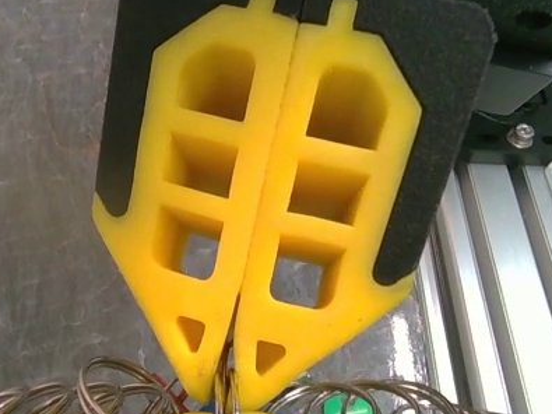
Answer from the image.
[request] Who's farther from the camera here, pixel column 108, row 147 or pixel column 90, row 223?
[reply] pixel column 90, row 223
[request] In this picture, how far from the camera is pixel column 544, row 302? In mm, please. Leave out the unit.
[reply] 268
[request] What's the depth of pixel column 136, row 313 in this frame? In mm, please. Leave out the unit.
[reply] 242
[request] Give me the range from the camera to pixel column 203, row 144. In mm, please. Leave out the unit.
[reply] 82
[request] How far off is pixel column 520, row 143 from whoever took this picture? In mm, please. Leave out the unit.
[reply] 310
